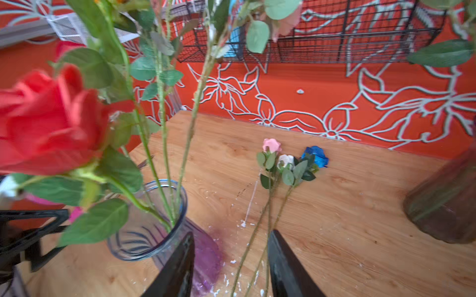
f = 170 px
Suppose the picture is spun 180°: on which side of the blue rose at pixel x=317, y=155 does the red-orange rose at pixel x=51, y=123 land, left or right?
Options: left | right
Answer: right
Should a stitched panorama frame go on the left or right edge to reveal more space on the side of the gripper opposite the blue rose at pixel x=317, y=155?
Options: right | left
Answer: left
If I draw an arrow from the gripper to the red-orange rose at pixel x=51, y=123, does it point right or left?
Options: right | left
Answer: left
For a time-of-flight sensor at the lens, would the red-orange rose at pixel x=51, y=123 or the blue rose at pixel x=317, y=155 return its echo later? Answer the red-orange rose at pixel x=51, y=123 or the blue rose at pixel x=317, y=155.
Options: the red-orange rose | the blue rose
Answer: the blue rose
